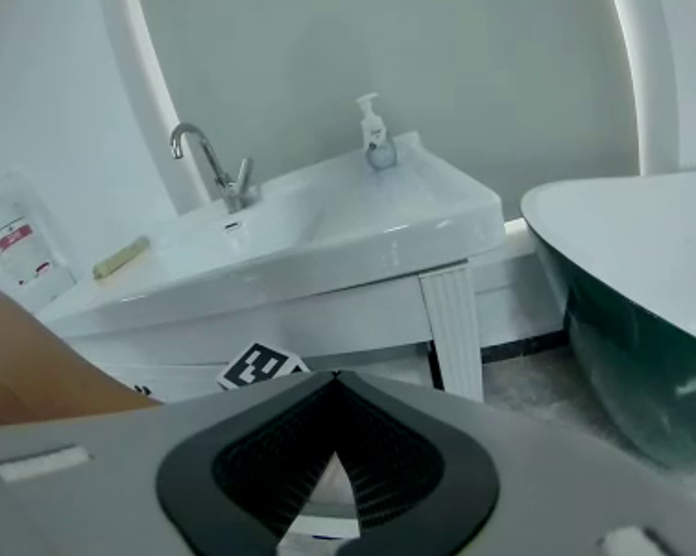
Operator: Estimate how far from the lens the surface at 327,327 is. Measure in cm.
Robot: 31.3 centimetres
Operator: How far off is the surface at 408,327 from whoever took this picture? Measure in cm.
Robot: 30.4 centimetres
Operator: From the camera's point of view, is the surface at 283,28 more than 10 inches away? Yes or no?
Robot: yes
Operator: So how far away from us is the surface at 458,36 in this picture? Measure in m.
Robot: 0.561 metres
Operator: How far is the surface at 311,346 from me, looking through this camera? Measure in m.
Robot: 0.333 metres
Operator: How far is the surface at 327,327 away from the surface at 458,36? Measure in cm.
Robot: 81.3 centimetres
